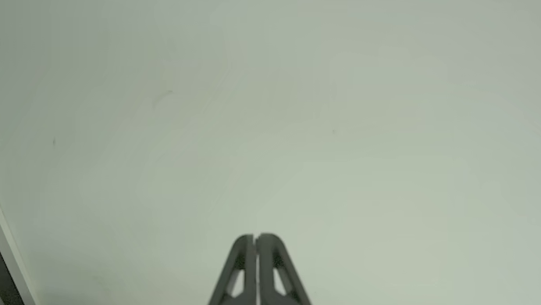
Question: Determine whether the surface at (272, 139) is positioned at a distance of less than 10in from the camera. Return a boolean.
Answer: false

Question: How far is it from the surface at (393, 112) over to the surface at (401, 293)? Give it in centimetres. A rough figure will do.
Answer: 37

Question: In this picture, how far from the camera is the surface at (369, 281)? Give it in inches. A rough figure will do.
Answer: 28

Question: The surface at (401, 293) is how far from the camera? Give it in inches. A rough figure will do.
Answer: 28

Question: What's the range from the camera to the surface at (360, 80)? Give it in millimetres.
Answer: 553

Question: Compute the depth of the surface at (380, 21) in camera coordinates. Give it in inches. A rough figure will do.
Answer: 21

